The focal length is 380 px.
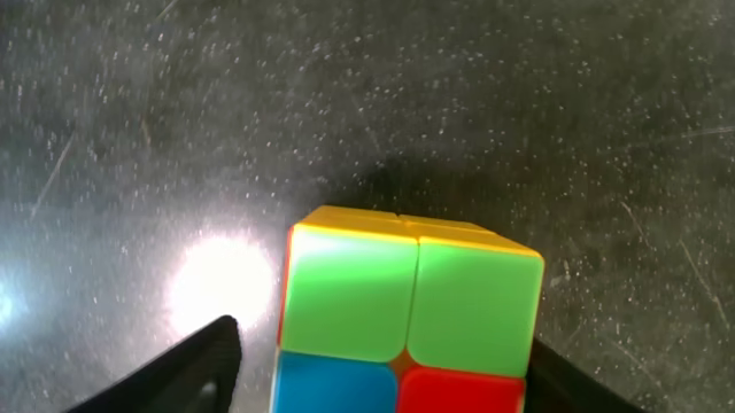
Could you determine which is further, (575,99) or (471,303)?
(575,99)

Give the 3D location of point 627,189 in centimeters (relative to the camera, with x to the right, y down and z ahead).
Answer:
(8.5, -0.7, 12.1)

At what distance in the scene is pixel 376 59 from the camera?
11.9cm

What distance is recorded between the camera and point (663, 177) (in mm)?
120

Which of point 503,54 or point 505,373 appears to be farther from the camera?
point 503,54

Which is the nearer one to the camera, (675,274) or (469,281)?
(469,281)

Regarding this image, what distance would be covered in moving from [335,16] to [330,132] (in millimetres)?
37

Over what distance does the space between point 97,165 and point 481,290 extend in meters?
0.125

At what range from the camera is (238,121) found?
12.1 centimetres

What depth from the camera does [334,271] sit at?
0.073m

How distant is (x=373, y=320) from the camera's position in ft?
0.242

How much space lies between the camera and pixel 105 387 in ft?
0.415

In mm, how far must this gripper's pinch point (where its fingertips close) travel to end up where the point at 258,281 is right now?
44

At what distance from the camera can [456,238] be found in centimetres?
7.8

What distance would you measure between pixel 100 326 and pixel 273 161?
81 mm

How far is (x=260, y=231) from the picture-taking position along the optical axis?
12.3 centimetres

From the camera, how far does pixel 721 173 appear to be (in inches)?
4.74

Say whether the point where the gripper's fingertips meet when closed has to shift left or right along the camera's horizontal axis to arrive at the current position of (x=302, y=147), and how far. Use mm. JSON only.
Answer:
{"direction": "left", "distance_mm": 21}

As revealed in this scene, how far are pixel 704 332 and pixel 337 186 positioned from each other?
5.15 inches

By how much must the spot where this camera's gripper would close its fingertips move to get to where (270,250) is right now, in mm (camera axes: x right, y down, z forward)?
(-32, -17, 24)

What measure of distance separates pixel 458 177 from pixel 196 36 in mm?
95

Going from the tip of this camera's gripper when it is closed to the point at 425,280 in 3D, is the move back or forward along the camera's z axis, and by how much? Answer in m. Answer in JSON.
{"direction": "back", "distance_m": 0.026}

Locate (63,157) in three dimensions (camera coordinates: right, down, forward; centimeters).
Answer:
(-9.9, -1.7, 12.2)

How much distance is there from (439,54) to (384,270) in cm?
7.9

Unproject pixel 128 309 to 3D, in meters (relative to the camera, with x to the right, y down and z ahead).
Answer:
(-0.080, 0.033, 0.125)
